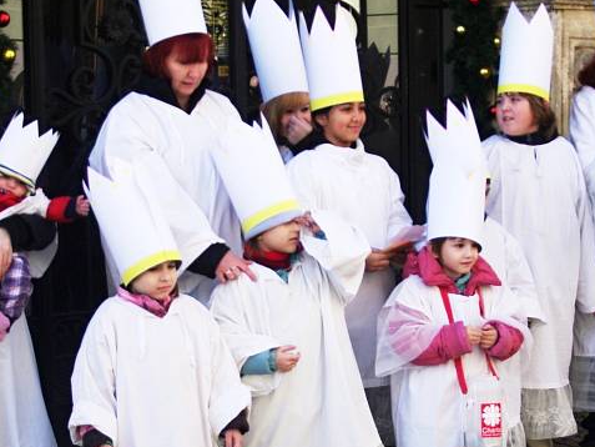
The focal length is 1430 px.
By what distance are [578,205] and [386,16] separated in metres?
1.74

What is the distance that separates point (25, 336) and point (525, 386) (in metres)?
2.07

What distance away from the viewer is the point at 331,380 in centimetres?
490

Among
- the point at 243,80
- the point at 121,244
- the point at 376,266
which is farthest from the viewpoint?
the point at 243,80

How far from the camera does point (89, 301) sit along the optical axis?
6105 millimetres

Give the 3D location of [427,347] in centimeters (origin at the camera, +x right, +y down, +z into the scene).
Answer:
(45, 43, 492)

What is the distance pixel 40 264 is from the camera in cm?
494

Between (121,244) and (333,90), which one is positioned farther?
(333,90)

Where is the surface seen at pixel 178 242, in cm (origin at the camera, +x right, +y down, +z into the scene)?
(-40, 7, 482)

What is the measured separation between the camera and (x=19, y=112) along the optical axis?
15.4ft

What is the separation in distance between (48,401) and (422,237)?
178 centimetres

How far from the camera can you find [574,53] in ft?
23.2

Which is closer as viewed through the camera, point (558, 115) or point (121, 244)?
point (121, 244)

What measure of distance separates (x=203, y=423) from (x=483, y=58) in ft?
10.6

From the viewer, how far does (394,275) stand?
5.65m

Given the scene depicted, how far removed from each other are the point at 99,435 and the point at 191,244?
793mm

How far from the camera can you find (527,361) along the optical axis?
567 cm

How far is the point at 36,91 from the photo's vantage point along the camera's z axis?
586 cm

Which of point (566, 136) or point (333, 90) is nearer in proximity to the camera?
point (333, 90)

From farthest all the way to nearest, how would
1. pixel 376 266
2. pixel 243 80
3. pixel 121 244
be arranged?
pixel 243 80 > pixel 376 266 > pixel 121 244

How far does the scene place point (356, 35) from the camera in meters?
7.09

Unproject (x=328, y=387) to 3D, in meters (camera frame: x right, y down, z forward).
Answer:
(0.11, 0.56, 4.89)

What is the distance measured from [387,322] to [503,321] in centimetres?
41
